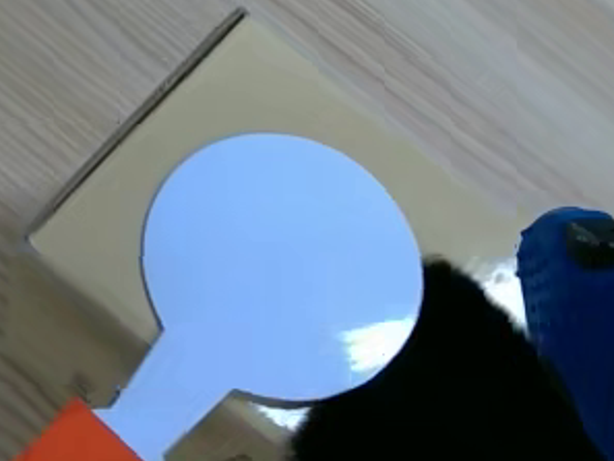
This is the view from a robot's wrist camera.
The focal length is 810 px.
Q1. Please determine how far apart the spot at pixel x=275, y=435 and the spot at pixel x=160, y=428 are. In m, please. Use a full sentence.
A1. The distance of the spot at pixel x=275, y=435 from the spot at pixel x=160, y=428 is about 0.028 m.

Q2. Depth to the spot at pixel x=275, y=435, please. In m, please. Use a full sentence.
A2. The spot at pixel x=275, y=435 appears at a camera distance of 0.193 m.

Q3. Need depth of the spot at pixel x=176, y=249 from the camera. In m, please. Use a full sentence.
A3. The camera is separated from the spot at pixel x=176, y=249 by 0.198 m.

Q4. Where along the depth axis is the spot at pixel x=216, y=385, counting from the camera? In m, please. Use a full sentence.
A4. The camera is separated from the spot at pixel x=216, y=385 by 0.189 m.

Q5. Find the depth of the spot at pixel x=160, y=428. In m, please. Use a full sentence.
A5. In this image, the depth of the spot at pixel x=160, y=428 is roughly 0.182 m.

